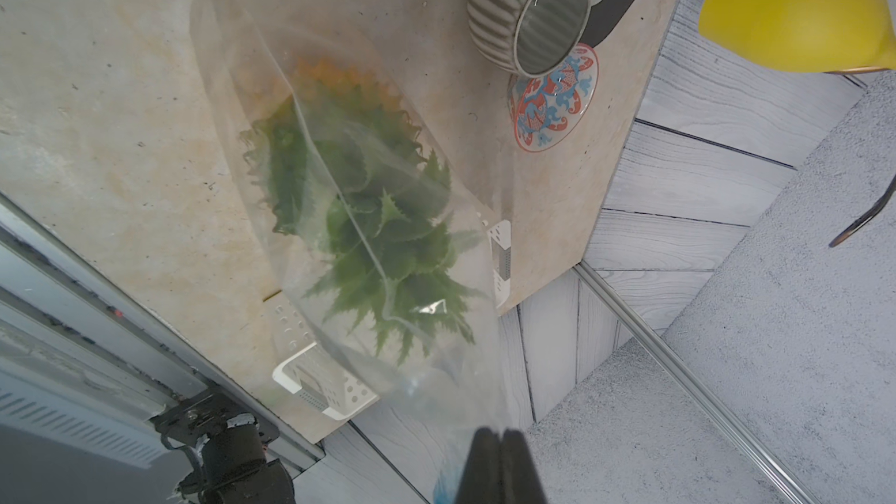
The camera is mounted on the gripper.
Input: Could you estimate how far the striped cup is from the fingertips of the gripper? Answer in millimetres. Roughly is fine.
Output: About 289 millimeters from the striped cup.
